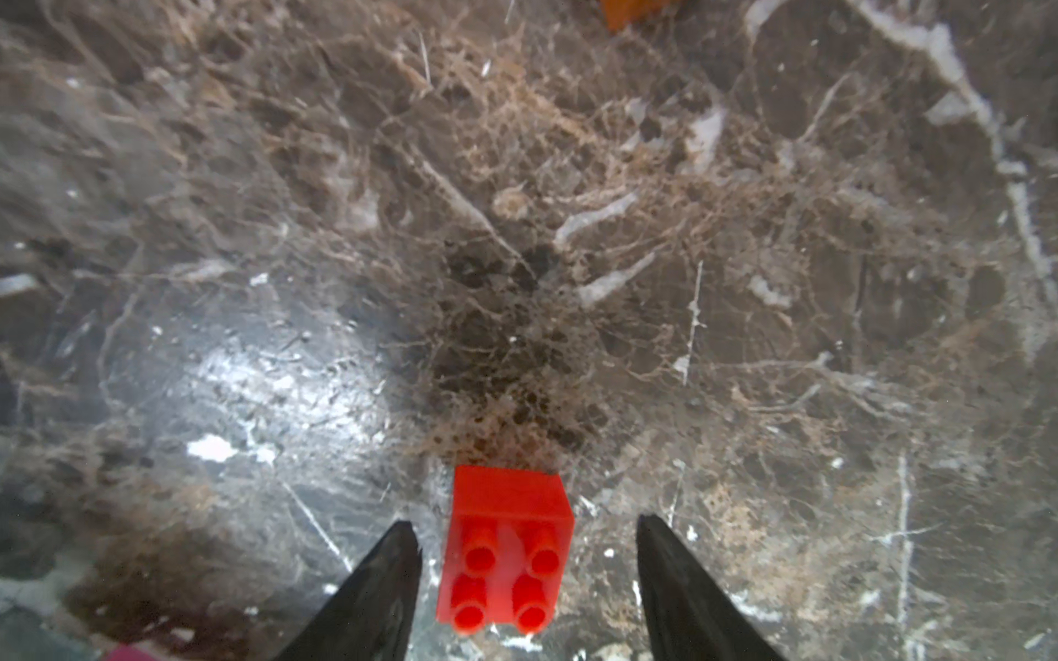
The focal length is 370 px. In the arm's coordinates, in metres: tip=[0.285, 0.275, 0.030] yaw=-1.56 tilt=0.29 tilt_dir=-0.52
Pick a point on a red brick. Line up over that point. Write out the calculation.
Red brick: pixel (506, 543)
Going straight down, the gripper lands at: (530, 540)
Gap right in the picture ≈ -0.006 m
Gap up in the picture ≈ 0.001 m
Picture right, in the arm's axes = (cos(yaw), sin(yaw)) = (cos(-1.56), sin(-1.56)) = (0.011, -1.000)
Picture up, in the arm's axes = (-sin(yaw), cos(yaw)) = (1.000, 0.011)
Move = gap right × picture right + gap up × picture up = -0.006 × (0.011, -1.000) + 0.001 × (1.000, 0.011) = (0.001, 0.006) m
Target = tip + move = (0.285, 0.275) + (0.001, 0.006) = (0.286, 0.281) m
Length of the move = √(0.001² + 0.006²) = 0.006 m
Already lined up (within 0.02 m)? 0.006 < 0.02, so yes
